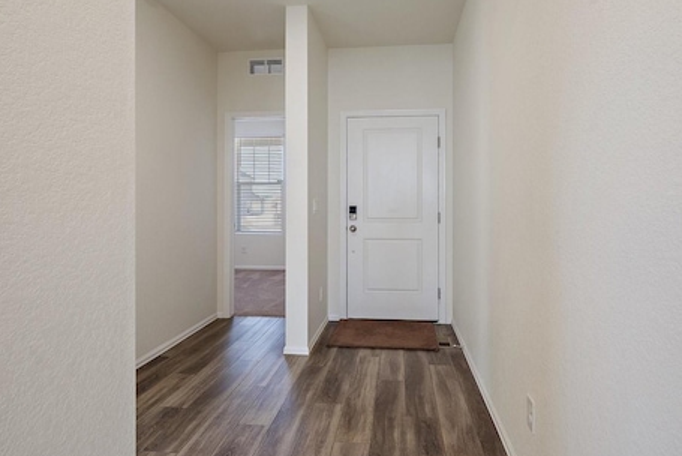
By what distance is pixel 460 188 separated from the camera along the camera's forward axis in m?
3.53

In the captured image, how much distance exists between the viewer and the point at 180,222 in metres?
3.72

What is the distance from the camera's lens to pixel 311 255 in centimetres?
344

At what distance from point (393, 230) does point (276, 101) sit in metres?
1.73

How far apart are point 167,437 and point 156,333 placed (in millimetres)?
1339

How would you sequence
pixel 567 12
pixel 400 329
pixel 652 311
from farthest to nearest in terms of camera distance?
pixel 400 329
pixel 567 12
pixel 652 311

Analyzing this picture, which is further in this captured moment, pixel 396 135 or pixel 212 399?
pixel 396 135

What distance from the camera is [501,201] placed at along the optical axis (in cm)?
211

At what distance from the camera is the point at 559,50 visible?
4.30 ft

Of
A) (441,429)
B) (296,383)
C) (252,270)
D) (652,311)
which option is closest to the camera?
(652,311)

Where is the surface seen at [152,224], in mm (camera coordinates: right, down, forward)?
(-1396, -36, 3293)

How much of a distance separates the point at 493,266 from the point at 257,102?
301cm

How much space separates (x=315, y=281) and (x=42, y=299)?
2962 millimetres

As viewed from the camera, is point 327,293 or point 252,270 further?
point 252,270

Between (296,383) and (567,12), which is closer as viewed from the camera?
(567,12)

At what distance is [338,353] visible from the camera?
11.3ft

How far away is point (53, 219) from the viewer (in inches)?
29.8

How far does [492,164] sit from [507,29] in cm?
67

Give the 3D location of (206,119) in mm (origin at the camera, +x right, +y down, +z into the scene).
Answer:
(-1281, -1042, 4152)

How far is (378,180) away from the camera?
4.30 m

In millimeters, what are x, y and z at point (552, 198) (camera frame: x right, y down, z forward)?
(687, -97, 1412)

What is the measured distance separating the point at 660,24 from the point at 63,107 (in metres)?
1.10

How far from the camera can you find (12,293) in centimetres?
69
